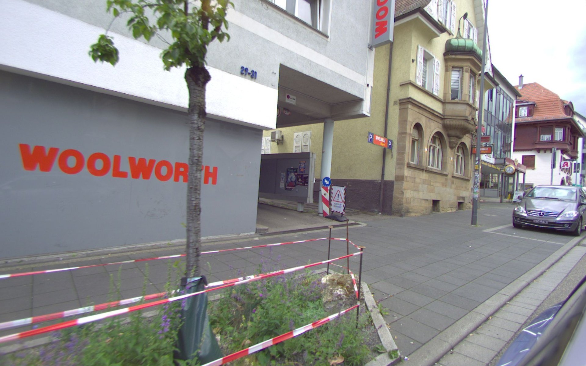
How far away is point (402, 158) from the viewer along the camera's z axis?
12.2m

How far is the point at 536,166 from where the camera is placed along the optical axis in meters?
36.7

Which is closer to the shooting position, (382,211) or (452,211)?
(382,211)

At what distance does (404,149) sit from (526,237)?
16.2 ft

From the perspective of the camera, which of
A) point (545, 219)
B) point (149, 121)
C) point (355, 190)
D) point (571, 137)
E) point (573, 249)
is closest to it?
point (149, 121)

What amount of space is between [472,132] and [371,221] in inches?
416

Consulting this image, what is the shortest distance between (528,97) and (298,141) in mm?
37159

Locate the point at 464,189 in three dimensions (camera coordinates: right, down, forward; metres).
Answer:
(9.33, 0.50, 16.11)

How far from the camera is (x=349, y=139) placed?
1420cm

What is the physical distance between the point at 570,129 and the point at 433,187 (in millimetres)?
34333

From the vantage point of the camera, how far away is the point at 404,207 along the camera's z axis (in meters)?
11.9

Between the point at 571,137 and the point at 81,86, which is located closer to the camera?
the point at 81,86

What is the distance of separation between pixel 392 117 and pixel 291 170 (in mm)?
4805

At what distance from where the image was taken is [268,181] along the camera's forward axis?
496 inches

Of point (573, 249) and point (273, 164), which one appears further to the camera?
point (273, 164)

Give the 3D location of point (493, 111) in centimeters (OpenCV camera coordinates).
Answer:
(1788, -574, 2647)

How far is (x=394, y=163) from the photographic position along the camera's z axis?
40.7 ft

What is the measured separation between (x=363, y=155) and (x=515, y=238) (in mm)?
6535

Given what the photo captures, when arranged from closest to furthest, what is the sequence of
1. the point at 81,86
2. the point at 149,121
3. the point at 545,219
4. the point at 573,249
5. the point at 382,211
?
the point at 81,86 → the point at 149,121 → the point at 573,249 → the point at 545,219 → the point at 382,211

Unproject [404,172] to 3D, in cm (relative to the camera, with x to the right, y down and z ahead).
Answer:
(460, -29, 1208)

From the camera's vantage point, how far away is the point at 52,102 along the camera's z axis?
4825mm

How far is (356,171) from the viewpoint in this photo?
1378cm

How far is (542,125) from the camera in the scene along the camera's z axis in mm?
36299
